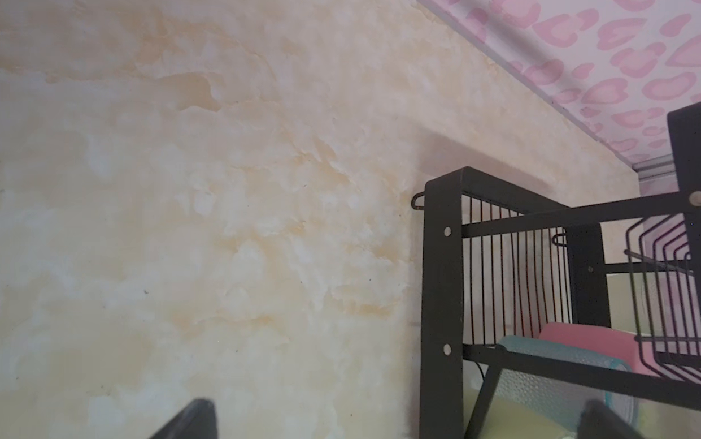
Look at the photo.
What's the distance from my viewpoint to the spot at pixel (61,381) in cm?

23.9 centimetres.

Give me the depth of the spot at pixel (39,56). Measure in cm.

25.5 centimetres.

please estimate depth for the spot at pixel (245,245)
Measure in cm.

30.3 centimetres.

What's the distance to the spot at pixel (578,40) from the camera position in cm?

51.0 centimetres.

